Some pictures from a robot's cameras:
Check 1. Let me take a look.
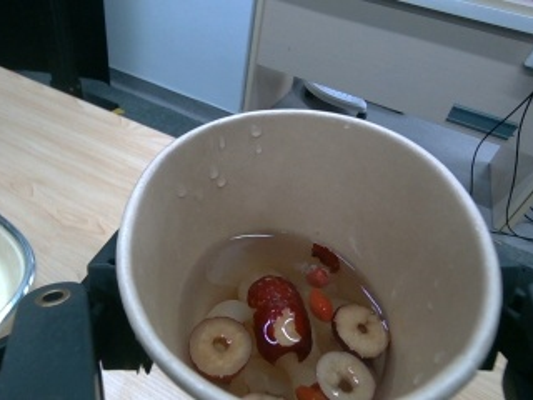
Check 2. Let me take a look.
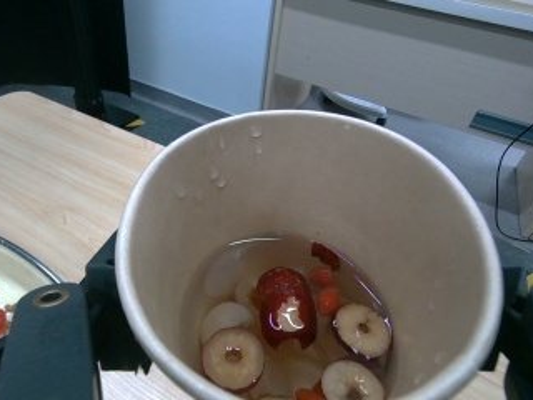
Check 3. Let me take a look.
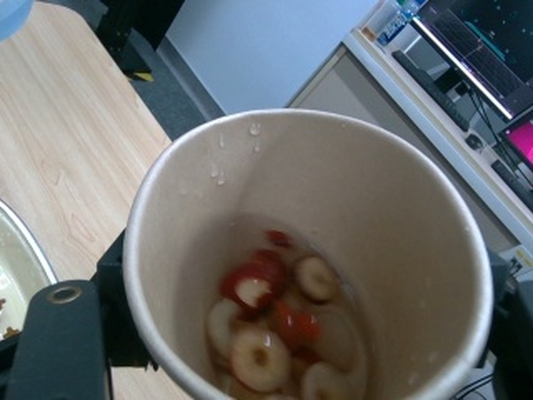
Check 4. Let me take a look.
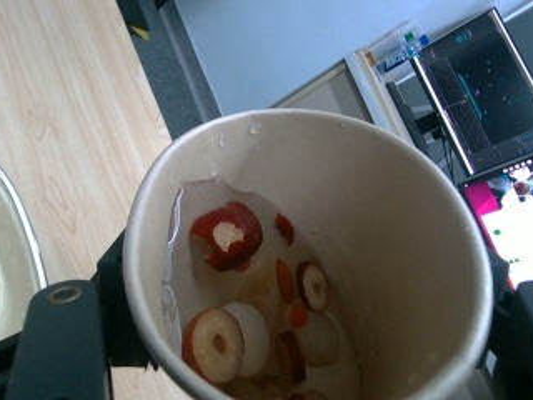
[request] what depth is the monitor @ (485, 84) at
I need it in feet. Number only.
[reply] 5.0
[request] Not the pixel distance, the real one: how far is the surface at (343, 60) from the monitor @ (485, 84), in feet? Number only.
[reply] 2.1
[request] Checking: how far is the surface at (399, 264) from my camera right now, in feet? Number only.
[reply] 0.3
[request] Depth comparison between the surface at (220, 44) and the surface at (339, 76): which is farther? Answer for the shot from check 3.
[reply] surface at (220, 44)
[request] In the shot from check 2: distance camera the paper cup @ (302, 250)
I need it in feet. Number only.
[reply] 0.4
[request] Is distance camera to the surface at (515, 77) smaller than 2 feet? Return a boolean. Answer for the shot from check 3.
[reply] false
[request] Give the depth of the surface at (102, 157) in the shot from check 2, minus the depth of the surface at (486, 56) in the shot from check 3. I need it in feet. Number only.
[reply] -3.2
